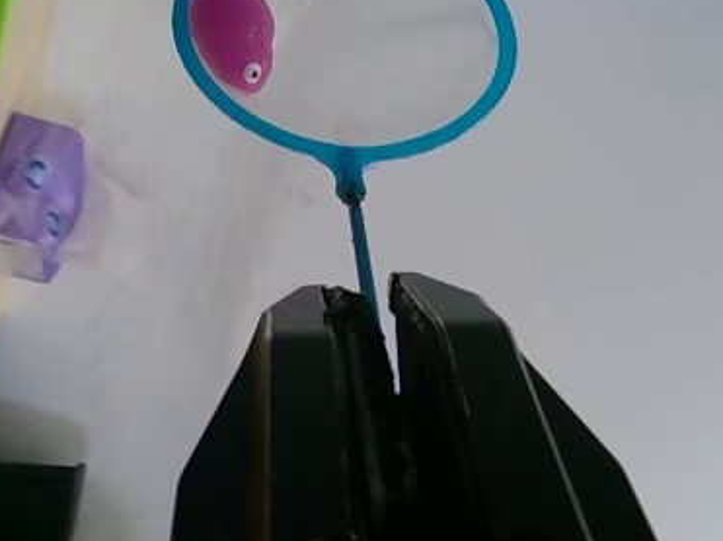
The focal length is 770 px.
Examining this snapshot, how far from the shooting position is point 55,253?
1.900 feet

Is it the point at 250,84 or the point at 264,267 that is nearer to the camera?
the point at 250,84

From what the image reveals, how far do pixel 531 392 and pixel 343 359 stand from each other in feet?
0.06

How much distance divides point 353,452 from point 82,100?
57.2 centimetres

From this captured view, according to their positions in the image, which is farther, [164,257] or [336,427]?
[164,257]

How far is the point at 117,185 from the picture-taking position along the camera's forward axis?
23.38 inches

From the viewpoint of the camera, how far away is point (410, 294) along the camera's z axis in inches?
3.14

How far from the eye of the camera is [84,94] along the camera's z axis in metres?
0.57

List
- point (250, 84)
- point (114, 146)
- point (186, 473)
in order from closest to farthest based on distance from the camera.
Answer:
point (186, 473), point (250, 84), point (114, 146)

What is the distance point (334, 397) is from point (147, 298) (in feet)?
1.91

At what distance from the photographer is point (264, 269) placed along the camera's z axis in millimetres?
619

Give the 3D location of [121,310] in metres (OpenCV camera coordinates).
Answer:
(-0.203, 0.034, 0.624)

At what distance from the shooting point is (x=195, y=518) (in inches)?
2.34

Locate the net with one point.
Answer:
(343, 30)

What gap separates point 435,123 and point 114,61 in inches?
18.51

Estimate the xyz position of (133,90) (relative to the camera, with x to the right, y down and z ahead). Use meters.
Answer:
(-0.177, -0.140, 0.576)

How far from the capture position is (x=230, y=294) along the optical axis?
62.4cm

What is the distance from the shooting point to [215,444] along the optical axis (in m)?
0.07
